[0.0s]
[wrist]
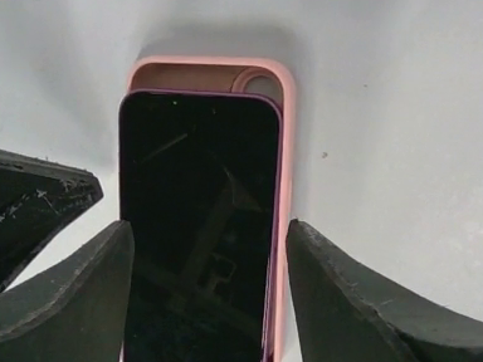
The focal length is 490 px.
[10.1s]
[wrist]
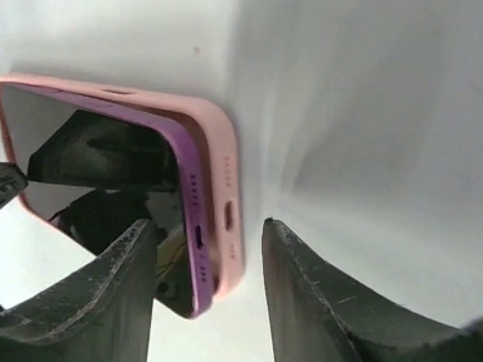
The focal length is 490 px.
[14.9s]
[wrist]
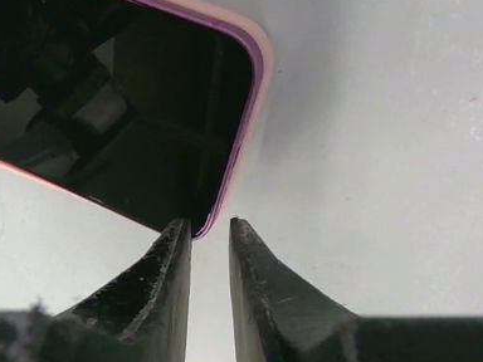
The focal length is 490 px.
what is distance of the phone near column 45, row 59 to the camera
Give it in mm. 160 millimeters
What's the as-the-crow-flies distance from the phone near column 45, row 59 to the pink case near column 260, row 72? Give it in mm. 72 millimeters
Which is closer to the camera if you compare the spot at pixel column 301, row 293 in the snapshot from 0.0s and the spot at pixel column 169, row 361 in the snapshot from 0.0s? the spot at pixel column 301, row 293 in the snapshot from 0.0s
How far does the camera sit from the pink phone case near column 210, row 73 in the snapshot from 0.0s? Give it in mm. 219 millimeters
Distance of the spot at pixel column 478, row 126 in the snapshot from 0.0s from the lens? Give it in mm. 197 millimeters
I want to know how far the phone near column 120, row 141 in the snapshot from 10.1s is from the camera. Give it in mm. 179 millimeters
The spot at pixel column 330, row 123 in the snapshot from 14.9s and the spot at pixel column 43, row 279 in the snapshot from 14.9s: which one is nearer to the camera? the spot at pixel column 330, row 123 in the snapshot from 14.9s
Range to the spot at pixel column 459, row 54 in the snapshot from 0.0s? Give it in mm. 192 millimeters
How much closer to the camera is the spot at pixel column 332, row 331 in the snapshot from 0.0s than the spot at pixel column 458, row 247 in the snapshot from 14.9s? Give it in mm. 79 millimeters
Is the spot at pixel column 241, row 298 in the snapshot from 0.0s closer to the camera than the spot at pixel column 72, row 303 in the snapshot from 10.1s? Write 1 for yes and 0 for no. 0
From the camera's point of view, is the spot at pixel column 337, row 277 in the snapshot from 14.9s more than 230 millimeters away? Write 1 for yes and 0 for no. 0
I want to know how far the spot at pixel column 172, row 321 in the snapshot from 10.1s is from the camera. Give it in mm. 225 millimeters
